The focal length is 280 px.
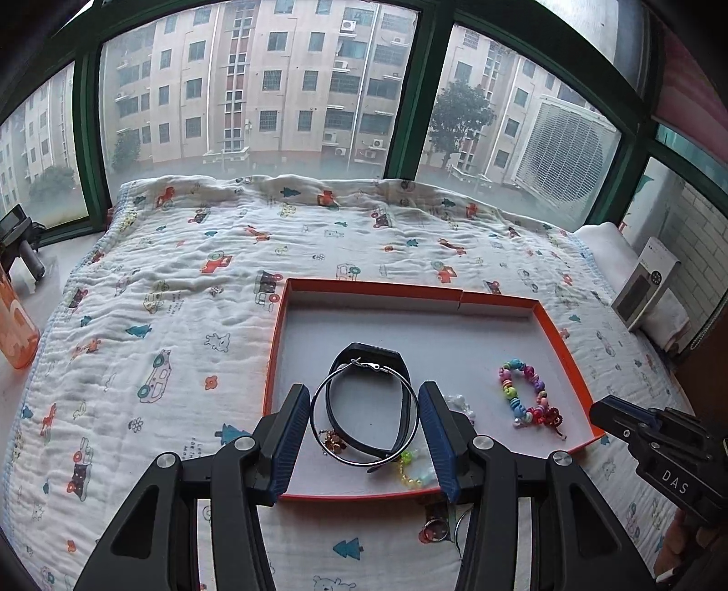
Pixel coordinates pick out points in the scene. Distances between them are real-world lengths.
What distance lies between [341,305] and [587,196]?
29.91 inches

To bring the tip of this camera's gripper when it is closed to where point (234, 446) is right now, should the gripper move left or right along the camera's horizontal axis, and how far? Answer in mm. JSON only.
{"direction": "left", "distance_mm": 41}

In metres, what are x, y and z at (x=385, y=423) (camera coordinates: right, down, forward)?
(0.015, 0.082, 0.202)

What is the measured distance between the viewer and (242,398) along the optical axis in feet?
0.650

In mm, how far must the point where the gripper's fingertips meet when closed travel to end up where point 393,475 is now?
91

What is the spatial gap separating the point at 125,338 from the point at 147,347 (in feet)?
0.111

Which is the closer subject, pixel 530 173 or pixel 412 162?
pixel 412 162

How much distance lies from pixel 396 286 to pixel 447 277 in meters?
0.108

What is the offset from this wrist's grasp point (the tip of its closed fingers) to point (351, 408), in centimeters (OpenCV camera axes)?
(-1.0, 3.6, 7.7)

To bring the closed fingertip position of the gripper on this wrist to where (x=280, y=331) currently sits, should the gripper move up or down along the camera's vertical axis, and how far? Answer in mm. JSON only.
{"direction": "up", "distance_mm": 22}

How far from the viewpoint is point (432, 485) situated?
16.9 centimetres

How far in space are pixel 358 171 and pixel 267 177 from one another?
0.161 meters

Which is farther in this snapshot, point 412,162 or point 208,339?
point 412,162

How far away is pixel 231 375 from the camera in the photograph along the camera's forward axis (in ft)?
0.686

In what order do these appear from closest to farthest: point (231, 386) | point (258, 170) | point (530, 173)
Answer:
1. point (231, 386)
2. point (258, 170)
3. point (530, 173)

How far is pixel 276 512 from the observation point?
143 mm

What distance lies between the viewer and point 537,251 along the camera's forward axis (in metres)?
0.462

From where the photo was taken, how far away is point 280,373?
21.5 cm

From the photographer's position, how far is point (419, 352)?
0.842ft

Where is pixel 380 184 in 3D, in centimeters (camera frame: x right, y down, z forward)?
(2.6, -22.1, 43.3)

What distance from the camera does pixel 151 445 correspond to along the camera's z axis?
149mm

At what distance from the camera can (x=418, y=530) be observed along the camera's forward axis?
147 mm

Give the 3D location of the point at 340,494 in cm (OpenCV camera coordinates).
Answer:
(-1.6, 12.0, 16.0)

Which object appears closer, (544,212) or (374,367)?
(374,367)

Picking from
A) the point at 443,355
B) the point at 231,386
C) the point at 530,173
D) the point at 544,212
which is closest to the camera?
the point at 231,386

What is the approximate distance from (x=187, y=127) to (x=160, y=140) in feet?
0.191

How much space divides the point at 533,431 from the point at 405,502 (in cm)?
13.9
